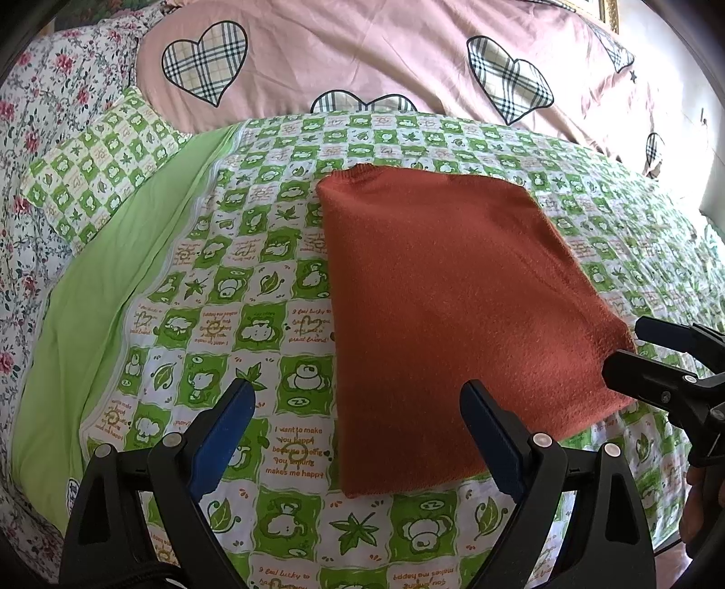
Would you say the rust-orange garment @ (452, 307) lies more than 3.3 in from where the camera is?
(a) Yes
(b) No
(a) Yes

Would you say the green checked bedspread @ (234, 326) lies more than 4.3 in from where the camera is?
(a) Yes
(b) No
(a) Yes

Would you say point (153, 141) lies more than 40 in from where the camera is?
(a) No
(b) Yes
(a) No

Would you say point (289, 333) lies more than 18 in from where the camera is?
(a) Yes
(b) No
(b) No

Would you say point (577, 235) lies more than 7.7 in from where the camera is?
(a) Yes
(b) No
(a) Yes

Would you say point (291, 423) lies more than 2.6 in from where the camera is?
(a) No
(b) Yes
(b) Yes

